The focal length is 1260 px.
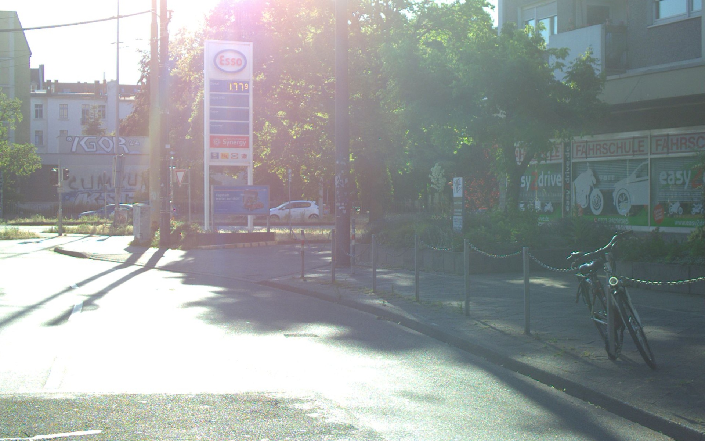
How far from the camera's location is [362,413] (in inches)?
364

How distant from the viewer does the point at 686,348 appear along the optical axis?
12.5 metres

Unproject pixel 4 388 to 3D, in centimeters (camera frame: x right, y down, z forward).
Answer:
(-290, 144, 1057)

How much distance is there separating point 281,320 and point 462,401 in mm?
7099

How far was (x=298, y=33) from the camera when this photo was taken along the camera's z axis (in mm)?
51636

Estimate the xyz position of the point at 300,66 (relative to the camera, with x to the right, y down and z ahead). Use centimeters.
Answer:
(-194, -577, 4904)

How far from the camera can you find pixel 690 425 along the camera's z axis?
27.5 ft

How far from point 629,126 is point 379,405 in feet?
75.4

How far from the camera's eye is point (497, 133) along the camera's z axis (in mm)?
28591

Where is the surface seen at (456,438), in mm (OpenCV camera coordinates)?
(699, 1452, 8280)

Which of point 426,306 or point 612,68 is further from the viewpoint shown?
point 612,68

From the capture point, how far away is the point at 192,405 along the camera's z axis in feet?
31.2

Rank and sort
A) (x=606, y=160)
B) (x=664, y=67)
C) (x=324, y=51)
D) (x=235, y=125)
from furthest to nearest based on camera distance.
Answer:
1. (x=324, y=51)
2. (x=235, y=125)
3. (x=606, y=160)
4. (x=664, y=67)

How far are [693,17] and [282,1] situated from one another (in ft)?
75.9

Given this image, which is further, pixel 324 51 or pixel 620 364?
pixel 324 51

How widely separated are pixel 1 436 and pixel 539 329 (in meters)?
7.45

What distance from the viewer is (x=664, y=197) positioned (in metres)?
30.0

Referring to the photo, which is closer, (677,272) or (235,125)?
(677,272)

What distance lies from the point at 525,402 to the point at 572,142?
19290 millimetres

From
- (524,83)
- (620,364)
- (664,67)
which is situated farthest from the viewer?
(664,67)

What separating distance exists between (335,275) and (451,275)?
241 cm

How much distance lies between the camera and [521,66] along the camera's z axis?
25.5 m

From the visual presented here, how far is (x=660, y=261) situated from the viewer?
19.8 meters
